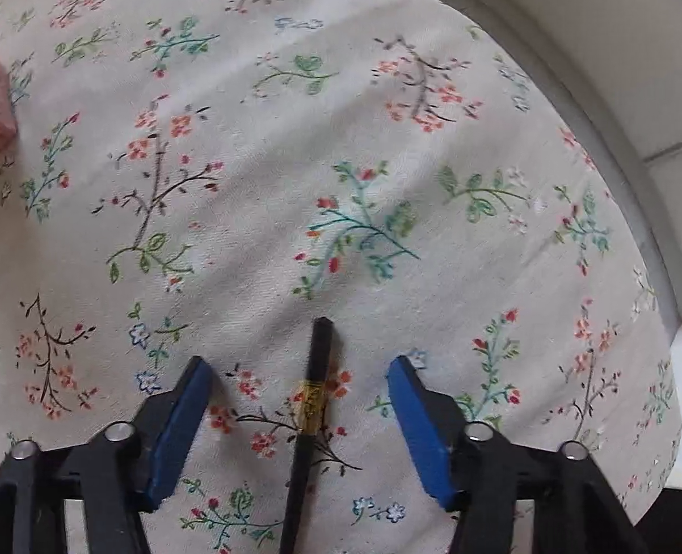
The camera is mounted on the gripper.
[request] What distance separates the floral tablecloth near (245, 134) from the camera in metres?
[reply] The camera is 0.123 m from the floral tablecloth near (245, 134).
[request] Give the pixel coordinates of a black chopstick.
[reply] (306, 434)
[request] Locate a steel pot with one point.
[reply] I can't spot any steel pot.
